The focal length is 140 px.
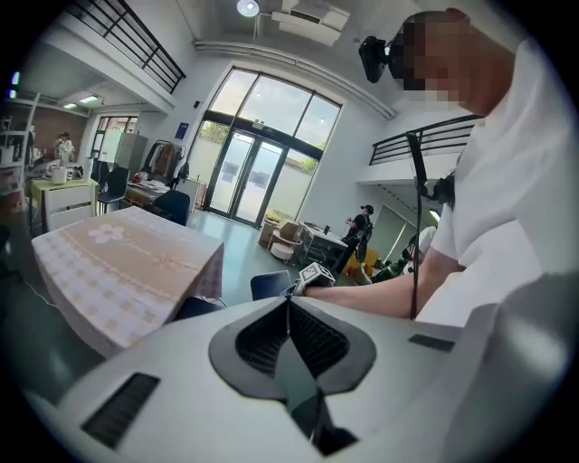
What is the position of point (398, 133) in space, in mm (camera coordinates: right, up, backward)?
(2824, 2521, -2490)

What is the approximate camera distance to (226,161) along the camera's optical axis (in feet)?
10.98

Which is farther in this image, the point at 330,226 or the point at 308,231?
the point at 330,226

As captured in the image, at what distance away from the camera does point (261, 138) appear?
10.792 feet

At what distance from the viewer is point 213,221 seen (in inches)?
123.19

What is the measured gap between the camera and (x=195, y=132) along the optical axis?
9.587ft

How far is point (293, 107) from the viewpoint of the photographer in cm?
309.9

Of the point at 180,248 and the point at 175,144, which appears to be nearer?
the point at 180,248

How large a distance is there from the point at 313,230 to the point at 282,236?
29.59 inches

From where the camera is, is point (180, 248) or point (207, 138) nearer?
point (180, 248)

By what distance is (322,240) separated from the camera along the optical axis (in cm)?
232.6

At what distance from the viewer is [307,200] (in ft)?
11.88

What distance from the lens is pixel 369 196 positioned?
367.6 centimetres

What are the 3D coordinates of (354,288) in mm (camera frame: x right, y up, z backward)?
(162, -144, -305)

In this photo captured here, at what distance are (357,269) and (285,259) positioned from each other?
251.8cm

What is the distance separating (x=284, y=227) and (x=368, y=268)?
3.06m

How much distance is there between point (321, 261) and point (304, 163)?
2697 millimetres
